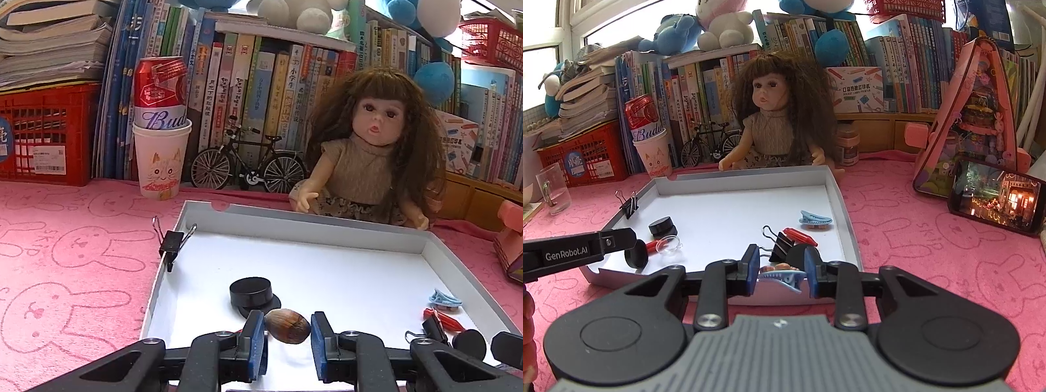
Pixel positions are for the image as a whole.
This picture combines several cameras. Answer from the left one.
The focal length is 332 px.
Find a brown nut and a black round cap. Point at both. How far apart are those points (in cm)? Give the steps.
Brown nut: pixel (288, 324), depth: about 15.3 cm
Black round cap: pixel (251, 292), depth: about 25.0 cm
Difference in the image plane: about 2.9 cm
Depth difference = 25.0 - 15.3 = 9.7 cm
Straight-line distance = sqrt(difference in the image plane^2 + depth difference^2) = sqrt(2.9^2 + 9.7^2) = 10.1 cm
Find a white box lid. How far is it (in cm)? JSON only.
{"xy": [337, 230], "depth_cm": 37.7}
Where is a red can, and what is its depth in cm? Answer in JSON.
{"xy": [160, 87], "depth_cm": 33.3}
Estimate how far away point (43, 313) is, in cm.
19.6
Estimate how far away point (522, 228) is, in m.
0.407
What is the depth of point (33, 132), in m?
0.355
